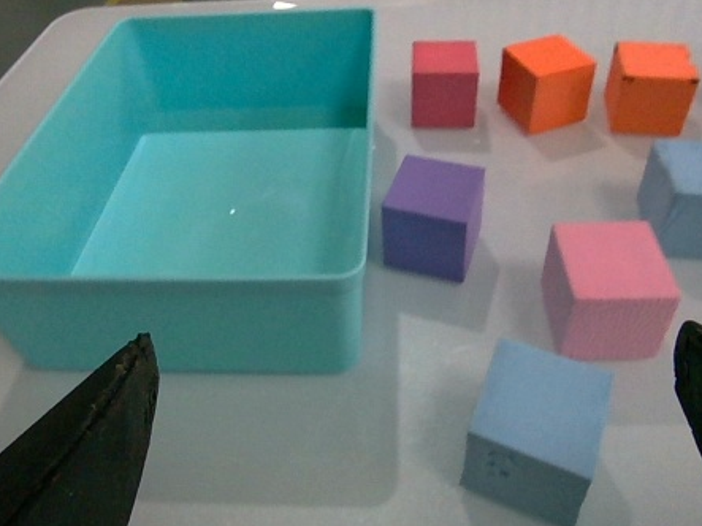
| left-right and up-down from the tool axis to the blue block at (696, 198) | 22 centimeters to the right; 14 centimeters down |
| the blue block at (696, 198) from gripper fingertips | 38 centimeters |
